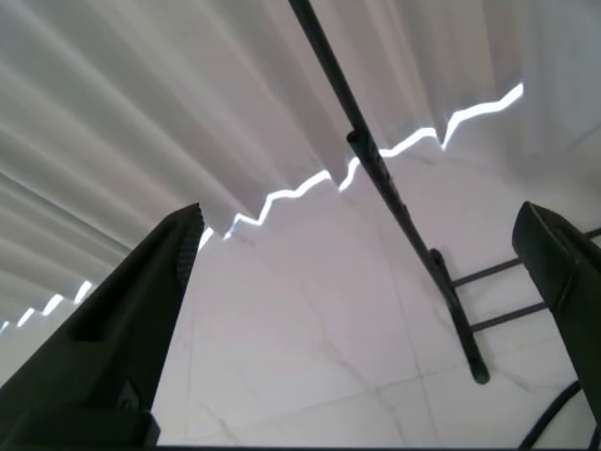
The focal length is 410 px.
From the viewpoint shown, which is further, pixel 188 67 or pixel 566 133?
pixel 188 67

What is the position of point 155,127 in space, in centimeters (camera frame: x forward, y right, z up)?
(131.9, -45.7, 31.3)

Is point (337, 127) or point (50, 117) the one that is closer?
point (50, 117)

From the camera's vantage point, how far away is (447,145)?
55.92 inches

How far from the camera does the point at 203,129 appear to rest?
1.366m

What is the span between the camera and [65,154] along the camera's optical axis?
1.354m

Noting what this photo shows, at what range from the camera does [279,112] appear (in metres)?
1.350

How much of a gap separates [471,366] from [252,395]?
2.220ft

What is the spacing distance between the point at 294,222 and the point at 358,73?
0.595 meters

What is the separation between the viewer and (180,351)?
4.961ft

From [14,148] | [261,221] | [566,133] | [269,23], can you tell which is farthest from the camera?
[261,221]

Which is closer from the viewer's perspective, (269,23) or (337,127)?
(269,23)

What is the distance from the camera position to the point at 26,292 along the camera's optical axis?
75.02 inches

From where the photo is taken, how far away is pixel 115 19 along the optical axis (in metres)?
1.076

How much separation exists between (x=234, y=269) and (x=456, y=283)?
32.97 inches

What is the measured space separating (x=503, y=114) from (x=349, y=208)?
0.633 metres

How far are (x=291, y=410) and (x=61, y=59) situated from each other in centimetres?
117.3

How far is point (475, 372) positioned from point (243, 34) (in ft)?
3.574

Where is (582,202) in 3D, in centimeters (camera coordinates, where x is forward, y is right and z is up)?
(109.6, 80.6, 6.6)

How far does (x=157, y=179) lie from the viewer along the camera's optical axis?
4.887 ft

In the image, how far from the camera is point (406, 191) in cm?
140.4

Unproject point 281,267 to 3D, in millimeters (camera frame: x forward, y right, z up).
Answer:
(1498, -67, -156)

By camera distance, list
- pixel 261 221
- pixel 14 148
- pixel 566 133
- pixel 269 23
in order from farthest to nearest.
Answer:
pixel 261 221 → pixel 14 148 → pixel 269 23 → pixel 566 133
